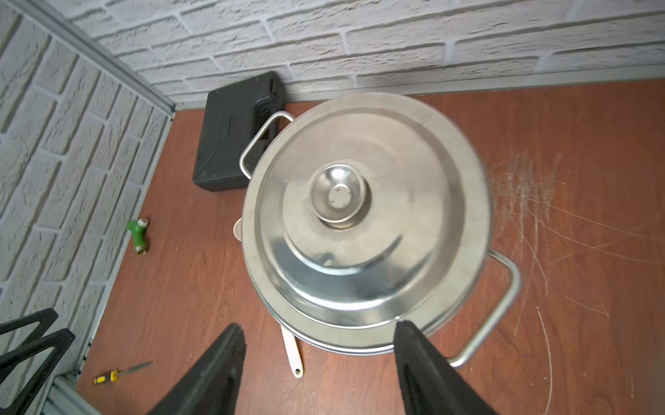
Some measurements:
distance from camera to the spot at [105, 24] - 18.5 in.
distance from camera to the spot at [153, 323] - 20.3 in.
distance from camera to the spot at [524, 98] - 15.0 in.
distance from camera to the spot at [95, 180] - 23.7 in.
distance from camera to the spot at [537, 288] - 12.0 in.
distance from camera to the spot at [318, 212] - 9.0 in.
